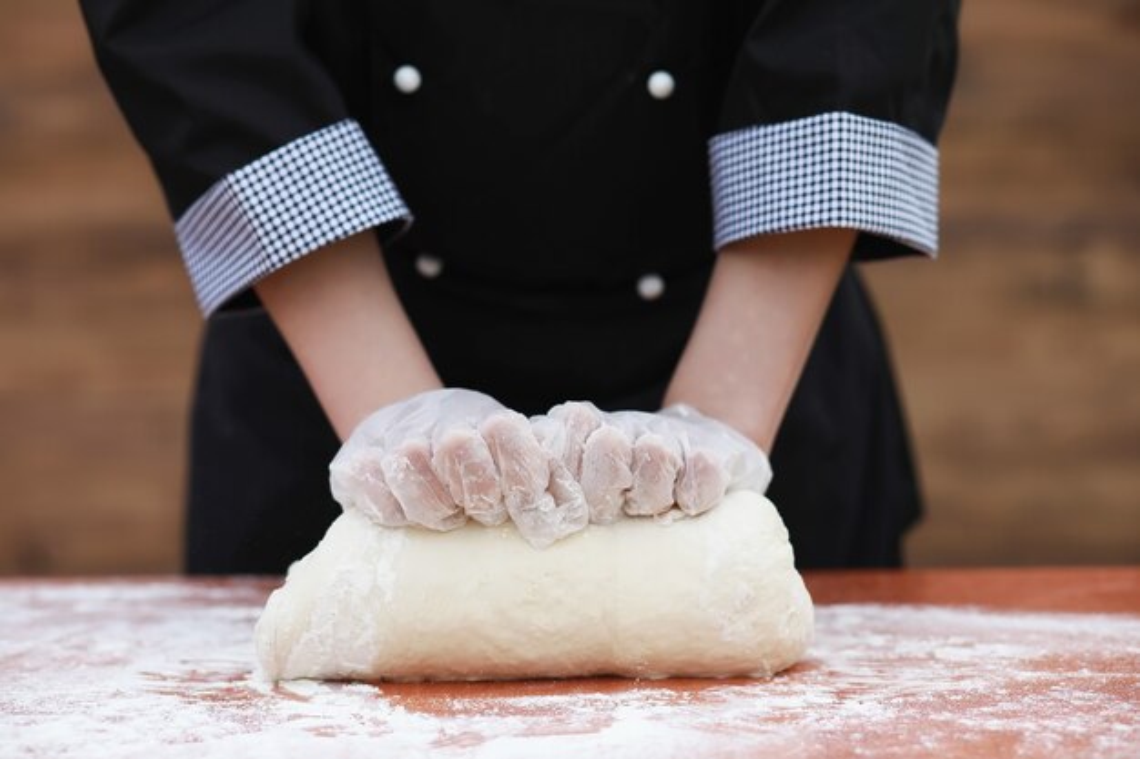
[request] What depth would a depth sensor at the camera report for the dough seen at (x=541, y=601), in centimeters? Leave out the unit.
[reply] 88.2
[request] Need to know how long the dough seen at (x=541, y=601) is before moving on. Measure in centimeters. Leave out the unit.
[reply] 20.3
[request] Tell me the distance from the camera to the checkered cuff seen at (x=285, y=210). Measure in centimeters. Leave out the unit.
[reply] 96.4
